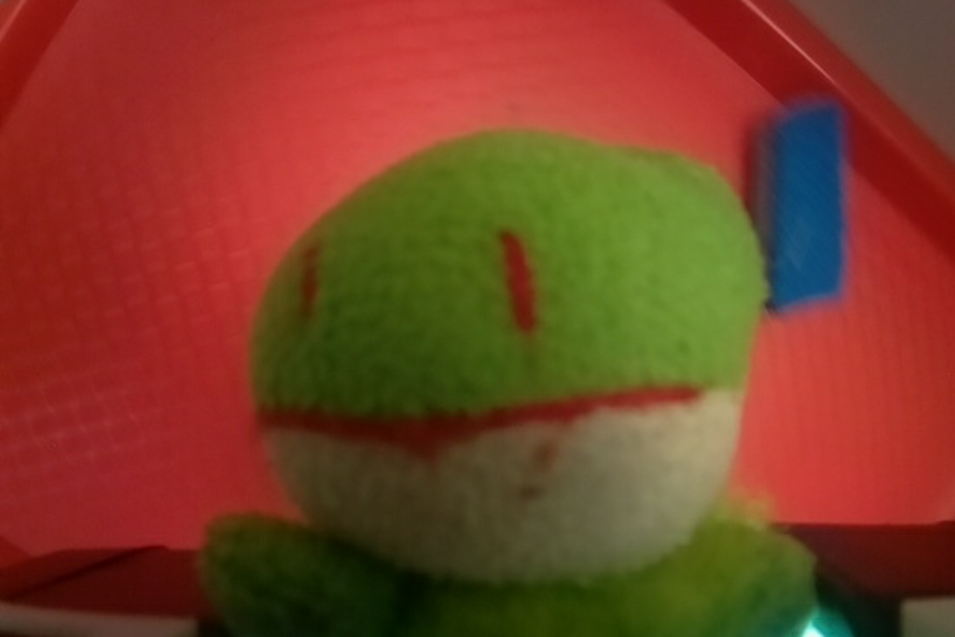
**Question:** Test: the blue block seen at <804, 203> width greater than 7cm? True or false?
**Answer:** false

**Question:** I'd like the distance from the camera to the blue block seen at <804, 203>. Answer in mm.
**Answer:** Depth: 207mm.

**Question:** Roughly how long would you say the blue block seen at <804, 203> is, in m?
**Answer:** Estimated 0.077m.

